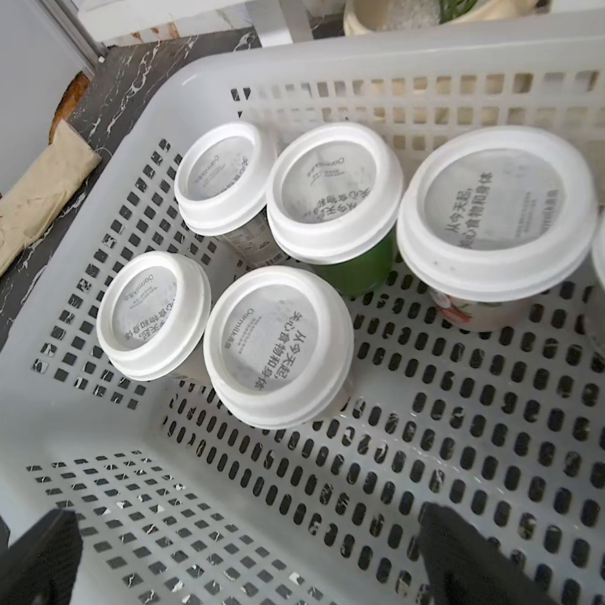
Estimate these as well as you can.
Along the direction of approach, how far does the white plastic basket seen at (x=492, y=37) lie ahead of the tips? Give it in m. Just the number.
0.132
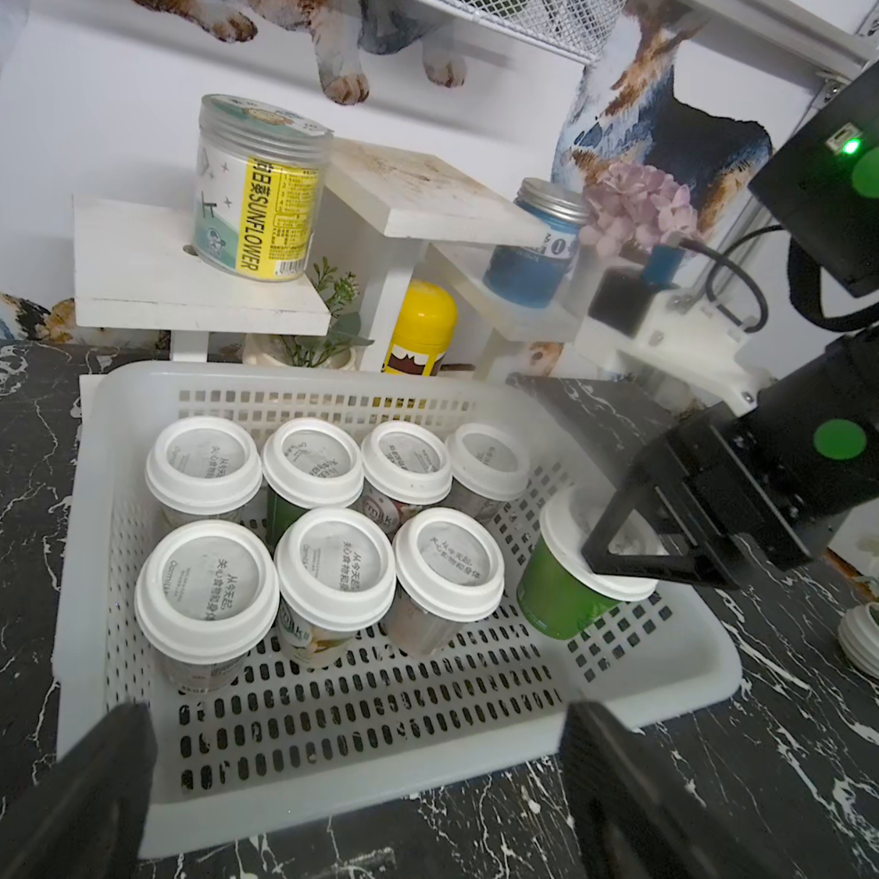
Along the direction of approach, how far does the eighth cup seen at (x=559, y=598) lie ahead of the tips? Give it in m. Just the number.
0.202
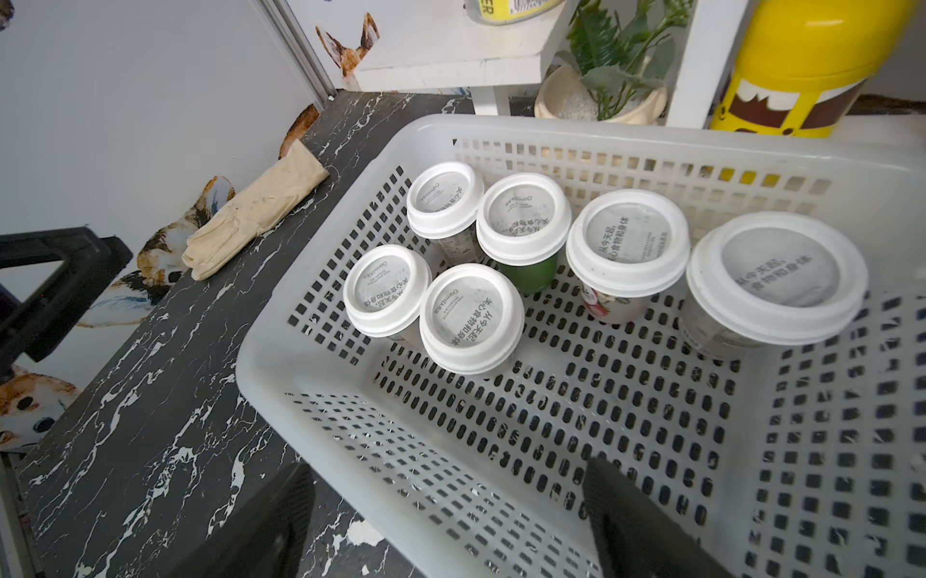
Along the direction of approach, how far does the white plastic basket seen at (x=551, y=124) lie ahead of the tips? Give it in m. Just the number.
0.214
